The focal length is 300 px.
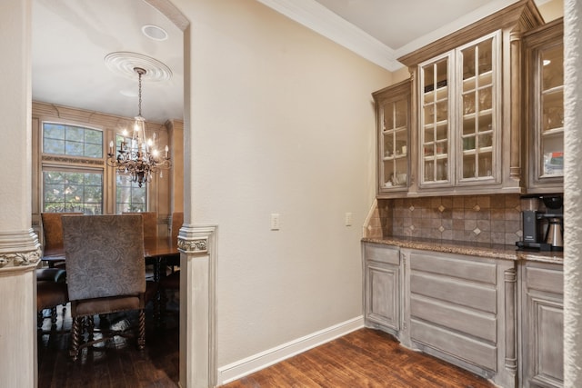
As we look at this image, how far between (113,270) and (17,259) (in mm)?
1039

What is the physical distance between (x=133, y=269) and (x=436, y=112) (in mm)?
2971

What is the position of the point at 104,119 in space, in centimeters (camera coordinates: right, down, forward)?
(-338, -135, 534)

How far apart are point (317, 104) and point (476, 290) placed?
77.8 inches

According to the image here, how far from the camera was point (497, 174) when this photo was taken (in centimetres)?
224

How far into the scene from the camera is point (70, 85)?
414cm

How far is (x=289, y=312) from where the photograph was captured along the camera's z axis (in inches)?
97.4

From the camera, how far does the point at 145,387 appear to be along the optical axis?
204 cm

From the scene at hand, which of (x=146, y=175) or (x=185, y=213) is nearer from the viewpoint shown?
(x=185, y=213)

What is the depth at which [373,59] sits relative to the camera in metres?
3.21

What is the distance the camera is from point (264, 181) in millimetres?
2348

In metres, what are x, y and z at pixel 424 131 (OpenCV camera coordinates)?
(1.24, -0.58, 2.74)

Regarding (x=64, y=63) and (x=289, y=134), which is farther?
(x=64, y=63)

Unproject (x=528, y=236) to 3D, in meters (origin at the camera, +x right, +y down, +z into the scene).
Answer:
(1.80, 0.32, 2.24)

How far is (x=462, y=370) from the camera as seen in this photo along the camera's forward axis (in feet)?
7.39

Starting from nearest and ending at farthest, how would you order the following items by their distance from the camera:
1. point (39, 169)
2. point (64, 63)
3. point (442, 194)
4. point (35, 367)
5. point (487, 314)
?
point (35, 367) → point (487, 314) → point (442, 194) → point (64, 63) → point (39, 169)

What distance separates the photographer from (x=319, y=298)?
2688 millimetres

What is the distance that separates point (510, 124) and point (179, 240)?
2.52 meters

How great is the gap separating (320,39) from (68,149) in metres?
4.79

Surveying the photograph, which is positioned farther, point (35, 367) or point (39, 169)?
point (39, 169)

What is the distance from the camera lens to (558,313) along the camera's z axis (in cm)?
184

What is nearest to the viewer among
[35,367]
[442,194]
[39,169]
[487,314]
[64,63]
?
[35,367]

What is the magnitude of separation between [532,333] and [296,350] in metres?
1.69
